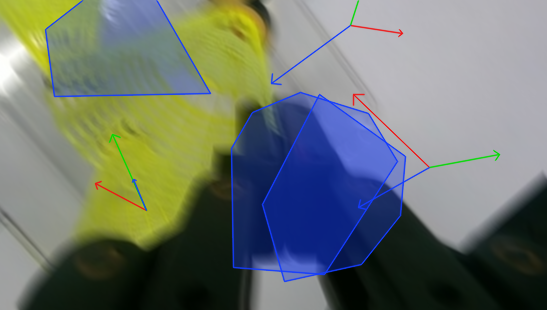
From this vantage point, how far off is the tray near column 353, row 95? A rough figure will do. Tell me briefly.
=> Roughly 247 mm.
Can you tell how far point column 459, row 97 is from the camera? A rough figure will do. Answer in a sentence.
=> It's about 263 mm away.
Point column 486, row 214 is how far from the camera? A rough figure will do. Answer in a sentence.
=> It's about 274 mm away.
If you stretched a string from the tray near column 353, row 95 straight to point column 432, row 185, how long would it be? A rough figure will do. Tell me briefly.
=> 86 mm
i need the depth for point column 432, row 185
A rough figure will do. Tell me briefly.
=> Maybe 264 mm.
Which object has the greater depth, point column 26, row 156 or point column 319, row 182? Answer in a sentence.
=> That would be point column 26, row 156.
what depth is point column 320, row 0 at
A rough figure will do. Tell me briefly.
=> Close to 237 mm.
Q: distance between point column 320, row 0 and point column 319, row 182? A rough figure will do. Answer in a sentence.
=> They're about 186 mm apart.
